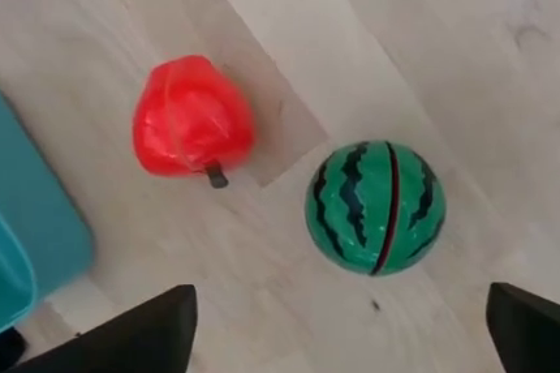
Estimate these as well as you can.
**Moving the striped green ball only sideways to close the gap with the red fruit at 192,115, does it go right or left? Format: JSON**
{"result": "left"}

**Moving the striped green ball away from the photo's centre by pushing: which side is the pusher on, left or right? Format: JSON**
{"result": "left"}

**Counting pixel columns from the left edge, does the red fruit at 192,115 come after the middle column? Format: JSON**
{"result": "no"}

